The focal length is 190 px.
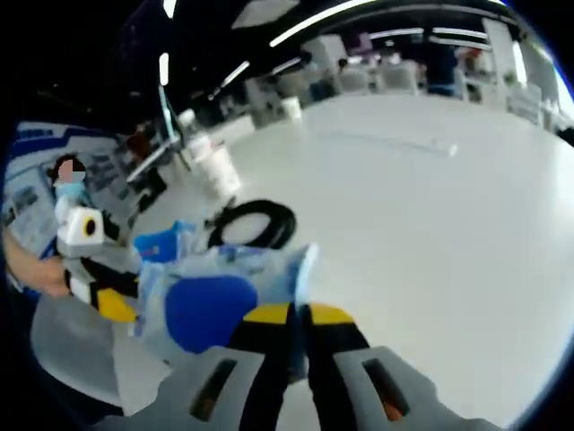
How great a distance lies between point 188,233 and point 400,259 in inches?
9.92

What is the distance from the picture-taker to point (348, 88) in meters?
2.225

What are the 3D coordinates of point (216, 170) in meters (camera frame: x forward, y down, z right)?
(0.291, -0.082, -0.133)

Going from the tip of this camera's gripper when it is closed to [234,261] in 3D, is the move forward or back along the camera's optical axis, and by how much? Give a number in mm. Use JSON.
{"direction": "forward", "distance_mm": 40}

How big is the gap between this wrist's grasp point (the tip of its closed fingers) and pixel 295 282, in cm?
1.6

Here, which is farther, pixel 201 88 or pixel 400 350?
pixel 201 88

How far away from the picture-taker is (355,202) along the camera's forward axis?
0.656 feet

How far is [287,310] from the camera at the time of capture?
0.097m

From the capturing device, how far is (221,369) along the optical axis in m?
0.050

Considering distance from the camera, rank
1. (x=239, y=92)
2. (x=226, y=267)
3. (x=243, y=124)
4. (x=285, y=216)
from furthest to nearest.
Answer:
(x=239, y=92)
(x=243, y=124)
(x=285, y=216)
(x=226, y=267)

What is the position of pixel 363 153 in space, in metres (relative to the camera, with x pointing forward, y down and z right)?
(0.281, -0.106, 0.108)

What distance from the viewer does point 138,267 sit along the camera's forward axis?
0.227 metres

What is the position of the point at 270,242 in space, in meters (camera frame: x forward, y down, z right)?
(0.185, 0.023, -0.025)

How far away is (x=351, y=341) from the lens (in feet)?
0.227

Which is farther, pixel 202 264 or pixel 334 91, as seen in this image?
pixel 334 91

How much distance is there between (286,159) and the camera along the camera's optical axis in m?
0.362

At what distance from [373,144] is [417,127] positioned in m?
0.133

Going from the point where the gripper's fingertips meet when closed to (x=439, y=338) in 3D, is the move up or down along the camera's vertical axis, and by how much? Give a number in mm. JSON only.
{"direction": "down", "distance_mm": 19}

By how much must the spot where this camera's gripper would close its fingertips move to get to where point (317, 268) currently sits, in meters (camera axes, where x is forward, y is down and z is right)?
(0.026, -0.014, 0.006)

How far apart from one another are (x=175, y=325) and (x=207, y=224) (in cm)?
14.9

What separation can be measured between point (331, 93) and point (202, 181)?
346.6 centimetres

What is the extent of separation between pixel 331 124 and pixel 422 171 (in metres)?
0.345

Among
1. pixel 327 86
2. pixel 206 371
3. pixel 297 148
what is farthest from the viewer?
pixel 327 86

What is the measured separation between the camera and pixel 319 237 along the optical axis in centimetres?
17.9

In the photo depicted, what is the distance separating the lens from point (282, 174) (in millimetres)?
311

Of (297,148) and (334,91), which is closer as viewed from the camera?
(297,148)

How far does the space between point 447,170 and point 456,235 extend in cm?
11.5
